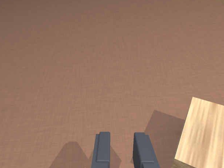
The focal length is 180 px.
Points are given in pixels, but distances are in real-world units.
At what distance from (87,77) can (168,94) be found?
0.399 feet

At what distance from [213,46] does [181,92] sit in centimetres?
13.6

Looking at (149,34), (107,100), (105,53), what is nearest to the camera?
(107,100)

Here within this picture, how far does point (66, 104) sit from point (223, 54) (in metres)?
0.261

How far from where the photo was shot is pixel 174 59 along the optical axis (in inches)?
11.61

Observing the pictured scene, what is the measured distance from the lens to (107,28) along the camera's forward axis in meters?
0.401

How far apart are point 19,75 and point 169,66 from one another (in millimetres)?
245

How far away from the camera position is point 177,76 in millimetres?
264

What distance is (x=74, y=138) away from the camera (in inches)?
7.89

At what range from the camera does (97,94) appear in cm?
24.9

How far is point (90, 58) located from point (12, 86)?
0.132m

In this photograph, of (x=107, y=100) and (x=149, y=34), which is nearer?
(x=107, y=100)

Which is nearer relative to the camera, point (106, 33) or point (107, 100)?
point (107, 100)

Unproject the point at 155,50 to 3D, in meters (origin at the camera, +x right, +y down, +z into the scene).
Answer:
(0.076, -0.059, 0.319)

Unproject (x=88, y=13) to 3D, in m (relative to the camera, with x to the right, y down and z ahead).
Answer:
(-0.064, -0.187, 0.473)

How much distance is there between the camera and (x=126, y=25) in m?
0.402

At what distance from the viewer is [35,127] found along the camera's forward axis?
0.215 m

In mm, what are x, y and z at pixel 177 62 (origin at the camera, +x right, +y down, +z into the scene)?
(106, -35, 289)

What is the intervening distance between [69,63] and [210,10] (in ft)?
1.171

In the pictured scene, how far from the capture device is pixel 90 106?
0.234 metres

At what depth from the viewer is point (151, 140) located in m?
0.192

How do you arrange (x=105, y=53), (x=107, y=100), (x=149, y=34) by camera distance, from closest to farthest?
(x=107, y=100) < (x=105, y=53) < (x=149, y=34)
